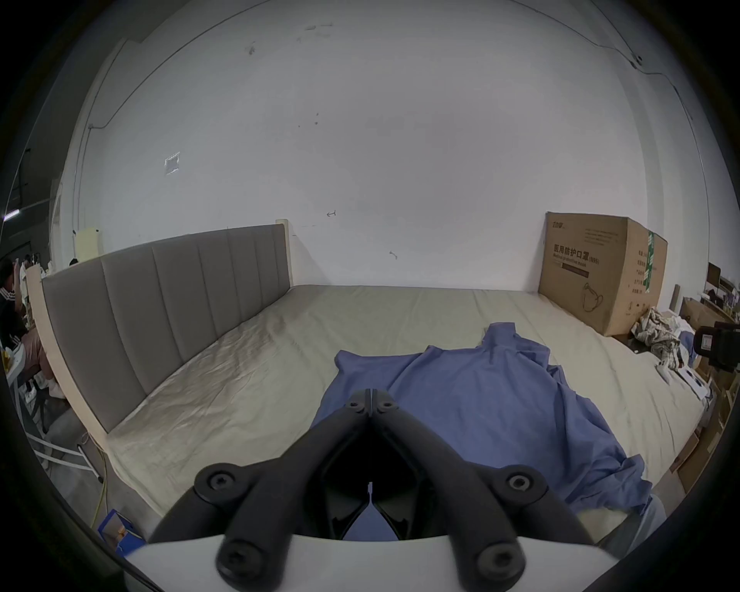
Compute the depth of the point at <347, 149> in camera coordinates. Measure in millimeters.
972 millimeters.
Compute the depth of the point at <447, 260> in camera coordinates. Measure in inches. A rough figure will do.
44 inches.
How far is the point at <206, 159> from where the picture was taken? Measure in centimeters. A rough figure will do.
103 centimeters.
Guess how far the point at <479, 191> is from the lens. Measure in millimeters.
969 millimeters.
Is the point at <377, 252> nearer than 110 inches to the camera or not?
Yes.
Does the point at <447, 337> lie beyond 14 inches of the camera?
Yes.
